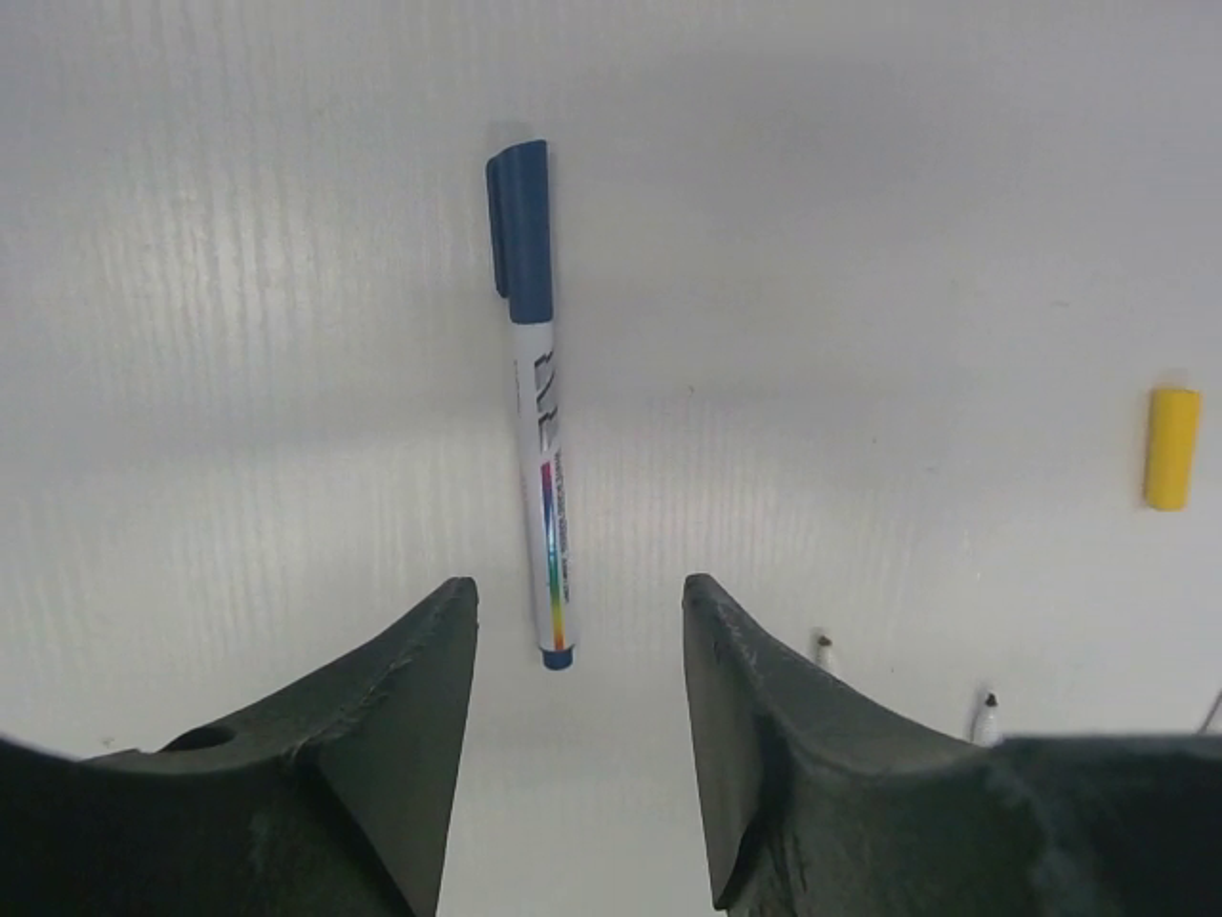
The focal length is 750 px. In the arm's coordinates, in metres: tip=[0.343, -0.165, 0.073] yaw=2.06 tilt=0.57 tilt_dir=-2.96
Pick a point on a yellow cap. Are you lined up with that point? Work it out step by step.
Yellow cap: at (1173, 405)
Where the gripper would land: (548, 499)
Gap right in the picture ≈ 0.197 m
Gap up in the picture ≈ 0.019 m
Picture right, in the arm's axes = (cos(yaw), sin(yaw)) = (cos(2.06), sin(2.06)) = (-0.470, 0.883)
Picture up, in the arm's axes = (-sin(yaw), cos(yaw)) = (-0.883, -0.470)
Move = gap right × picture right + gap up × picture up = 0.197 × (-0.470, 0.883) + 0.019 × (-0.883, -0.470) = (-0.109, 0.165) m
Goal = tip + move = (0.343, -0.165) + (-0.109, 0.165) = (0.234, 0.000) m
Distance to move = √((-0.109)² + 0.165²) = 0.198 m
Lined up (within 0.02 m)? 0.198 ≥ 0.02, so no
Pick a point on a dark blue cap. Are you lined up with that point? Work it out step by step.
Dark blue cap: at (520, 220)
Where the gripper would land: (548, 499)
Gap right in the picture ≈ -0.005 m
Gap up in the picture ≈ 0.072 m
Picture right, in the arm's axes = (cos(yaw), sin(yaw)) = (cos(2.06), sin(2.06)) = (-0.470, 0.883)
Picture up, in the arm's axes = (-sin(yaw), cos(yaw)) = (-0.883, -0.470)
Move = gap right × picture right + gap up × picture up = -0.005 × (-0.470, 0.883) + 0.072 × (-0.883, -0.470) = (-0.061, -0.038) m
Goal = tip + move = (0.343, -0.165) + (-0.061, -0.038) = (0.282, -0.203) m
Distance to move = √((-0.061)² + (-0.038)²) = 0.072 m
Lined up (within 0.02 m)? 0.072 ≥ 0.02, so no
